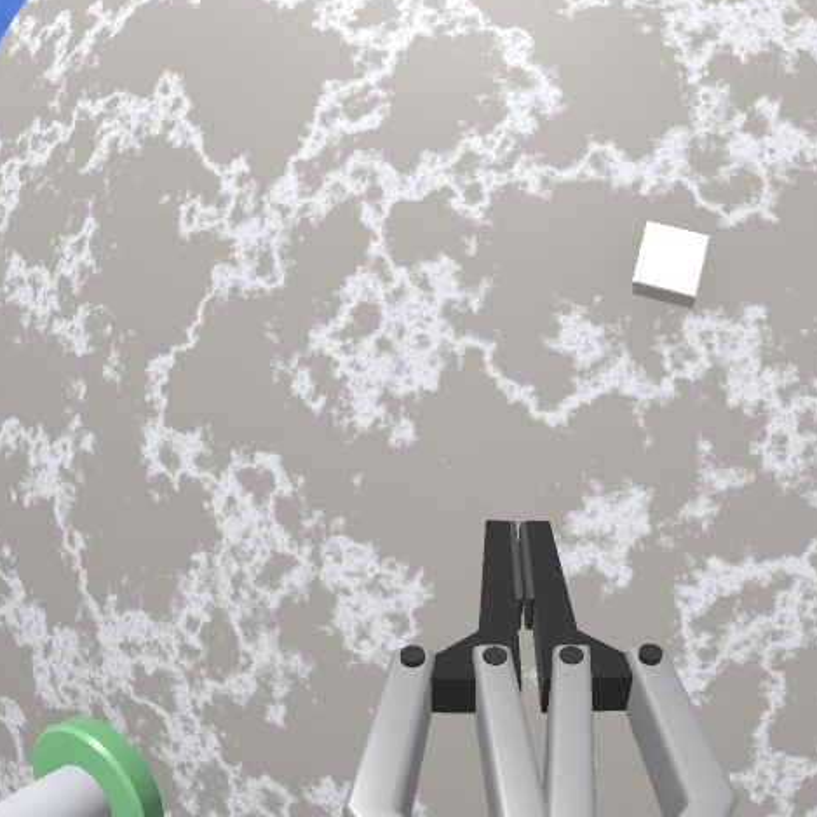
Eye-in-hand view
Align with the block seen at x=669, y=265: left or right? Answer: Going by the photo, right.
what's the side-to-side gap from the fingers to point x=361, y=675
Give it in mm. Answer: Roughly 61 millimetres to the left for point x=361, y=675.
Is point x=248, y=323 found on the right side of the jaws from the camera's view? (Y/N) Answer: N
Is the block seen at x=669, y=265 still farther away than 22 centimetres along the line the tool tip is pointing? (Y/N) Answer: N
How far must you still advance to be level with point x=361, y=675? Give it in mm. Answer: 81 millimetres from the fingertips.
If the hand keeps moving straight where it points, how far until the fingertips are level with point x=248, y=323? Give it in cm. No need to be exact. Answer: Around 16 centimetres to go.
